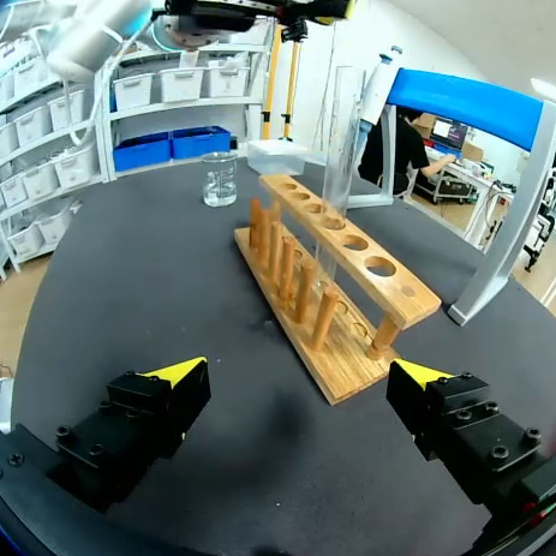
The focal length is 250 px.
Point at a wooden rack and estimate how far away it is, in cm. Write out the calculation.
Position in the image: (347, 356)
Endpoints: (282, 324), (362, 231)
Span in the image = √((362 - 282)² + (324 - 231)²) = 123 px
Actual span ≈ 10.1 cm
Distance from the camera = focal length · actual span / span in the image = 250 · 10.1 / 123 = 20.5 cm
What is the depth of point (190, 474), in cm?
11.3
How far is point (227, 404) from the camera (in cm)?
16.0
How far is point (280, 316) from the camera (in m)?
0.220
